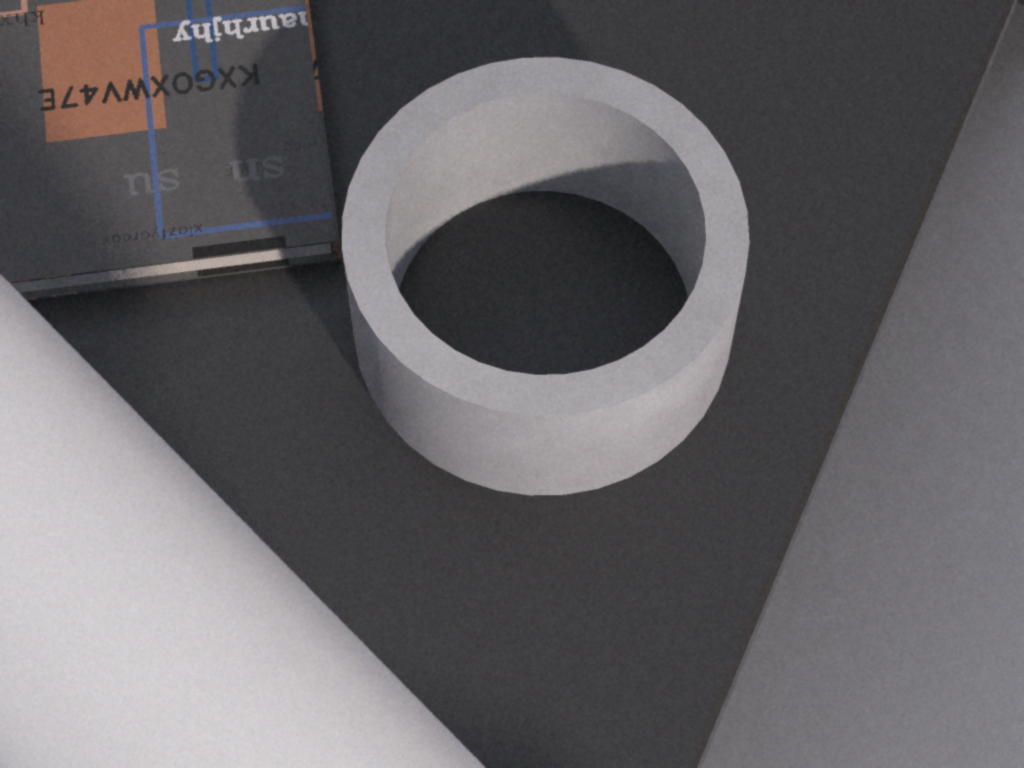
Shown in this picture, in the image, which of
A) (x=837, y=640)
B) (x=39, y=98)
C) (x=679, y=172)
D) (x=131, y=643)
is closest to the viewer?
(x=131, y=643)

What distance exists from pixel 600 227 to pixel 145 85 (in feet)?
0.409

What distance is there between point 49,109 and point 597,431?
0.175 metres

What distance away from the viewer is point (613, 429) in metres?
0.548

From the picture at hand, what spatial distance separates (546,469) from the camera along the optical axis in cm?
56.3

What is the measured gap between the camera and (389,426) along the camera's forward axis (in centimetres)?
58.6

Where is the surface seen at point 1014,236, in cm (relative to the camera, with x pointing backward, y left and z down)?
(-131.3, -28.1, -8.3)

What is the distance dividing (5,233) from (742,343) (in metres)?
0.189

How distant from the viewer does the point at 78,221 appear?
597 millimetres

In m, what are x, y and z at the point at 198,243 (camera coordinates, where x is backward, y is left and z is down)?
(-0.594, 0.079, -0.036)

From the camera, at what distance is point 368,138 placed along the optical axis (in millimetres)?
621

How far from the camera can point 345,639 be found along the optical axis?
11.07 inches

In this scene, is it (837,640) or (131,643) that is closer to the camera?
(131,643)

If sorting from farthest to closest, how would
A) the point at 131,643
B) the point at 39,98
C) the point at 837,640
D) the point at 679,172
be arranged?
1. the point at 837,640
2. the point at 39,98
3. the point at 679,172
4. the point at 131,643

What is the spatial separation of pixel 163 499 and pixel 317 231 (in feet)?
1.069

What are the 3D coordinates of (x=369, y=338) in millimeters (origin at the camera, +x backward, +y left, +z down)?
(-552, 34, -11)

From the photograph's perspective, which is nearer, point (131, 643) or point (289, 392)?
point (131, 643)

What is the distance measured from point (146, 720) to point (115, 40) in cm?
38.3

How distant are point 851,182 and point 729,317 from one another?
0.086 metres

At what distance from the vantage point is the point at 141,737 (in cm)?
26.5

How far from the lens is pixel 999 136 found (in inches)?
52.78

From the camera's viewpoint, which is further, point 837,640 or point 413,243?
point 837,640

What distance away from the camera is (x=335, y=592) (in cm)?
56.7
